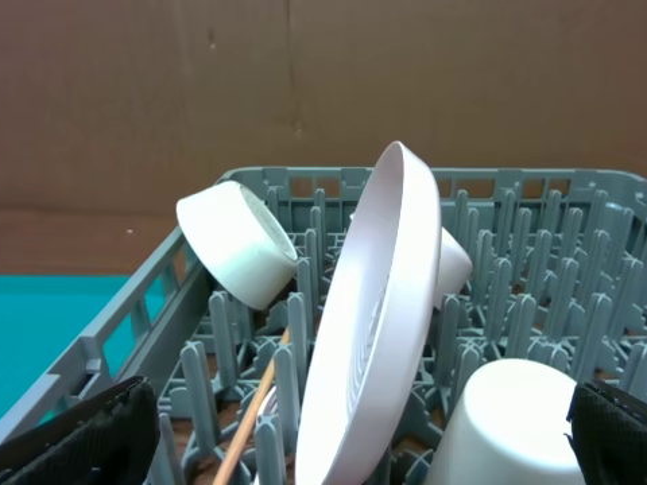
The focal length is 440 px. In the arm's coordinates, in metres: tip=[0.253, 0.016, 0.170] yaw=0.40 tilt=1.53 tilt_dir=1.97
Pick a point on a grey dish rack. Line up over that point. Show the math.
Grey dish rack: pixel (600, 271)
Spot straight below the gripper: below the picture
Gap right in the picture ≈ 0.227 m
Gap up in the picture ≈ 0.295 m
Picture right, in the arm's axes = (cos(yaw), sin(yaw)) = (cos(0.40), sin(0.40)) = (0.921, 0.389)
Picture up, in the arm's axes = (-sin(yaw), cos(yaw)) = (-0.389, 0.921)
Move = gap right * picture right + gap up * picture up = 0.227 * (0.921, 0.389) + 0.295 * (-0.389, 0.921) = (0.094, 0.360) m
Goal = tip + move = (0.253, 0.016) + (0.094, 0.360) = (0.347, 0.376) m
Distance to move = sqrt(0.094^2 + 0.360^2) = 0.372 m
Lined up before the move (within 0.02 m)? 0.372 >= 0.02, so no
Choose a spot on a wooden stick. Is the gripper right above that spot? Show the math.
Wooden stick: pixel (237, 449)
Spot straight below the gripper: below the picture
Gap right in the picture ≈ -0.069 m
Gap up in the picture ≈ 0.096 m
Picture right, in the arm's axes = (cos(yaw), sin(yaw)) = (cos(0.40), sin(0.40)) = (0.921, 0.389)
Picture up, in the arm's axes = (-sin(yaw), cos(yaw)) = (-0.389, 0.921)
Move = gap right * picture right + gap up * picture up = -0.069 * (0.921, 0.389) + 0.096 * (-0.389, 0.921) = (-0.101, 0.062) m
Goal = tip + move = (0.253, 0.016) + (-0.101, 0.062) = (0.152, 0.078) m
Distance to move = sqrt((-0.101)^2 + 0.062^2) = 0.119 m
Lined up (within 0.02 m)? 0.119 >= 0.02, so no
